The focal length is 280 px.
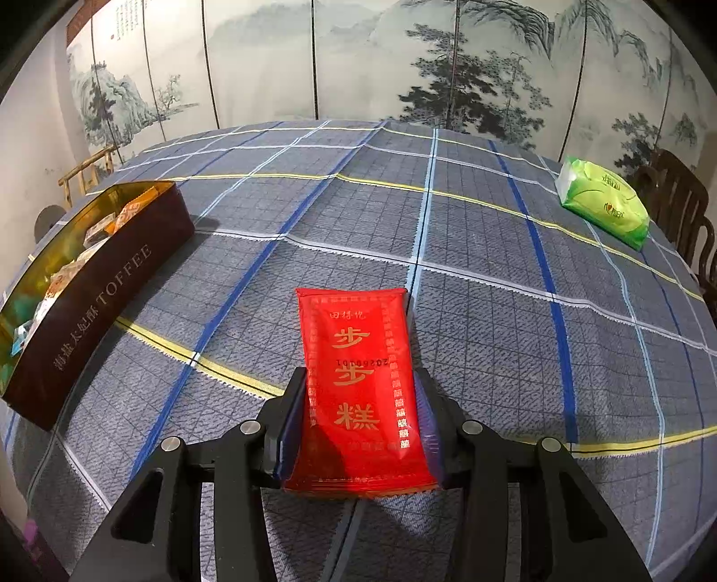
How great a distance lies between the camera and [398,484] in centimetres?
8.6

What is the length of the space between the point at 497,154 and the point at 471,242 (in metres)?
0.283

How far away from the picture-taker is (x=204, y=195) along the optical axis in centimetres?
25.9

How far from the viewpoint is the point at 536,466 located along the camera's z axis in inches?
2.24

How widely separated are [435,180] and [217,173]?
0.273 metres

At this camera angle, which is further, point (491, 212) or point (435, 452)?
point (491, 212)

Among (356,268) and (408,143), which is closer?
(356,268)

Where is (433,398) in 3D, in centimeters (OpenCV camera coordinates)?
(2.7, 3.5, 9.4)

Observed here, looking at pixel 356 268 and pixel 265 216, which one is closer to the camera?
pixel 356 268

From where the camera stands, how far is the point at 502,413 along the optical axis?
115 millimetres

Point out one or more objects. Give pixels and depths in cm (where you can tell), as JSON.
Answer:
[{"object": "green tissue pack", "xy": [603, 206]}, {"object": "red snack packet", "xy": [359, 385], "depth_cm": 11.1}, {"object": "tin", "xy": [90, 309]}]

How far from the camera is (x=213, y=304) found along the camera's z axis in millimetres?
159

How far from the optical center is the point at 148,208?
0.510 feet

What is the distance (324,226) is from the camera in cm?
20.8

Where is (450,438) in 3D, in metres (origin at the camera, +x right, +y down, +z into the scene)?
(0.028, 0.041, 0.073)

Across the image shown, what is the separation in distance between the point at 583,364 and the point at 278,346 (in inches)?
7.24

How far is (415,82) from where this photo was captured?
700mm

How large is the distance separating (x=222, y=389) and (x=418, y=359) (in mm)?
102
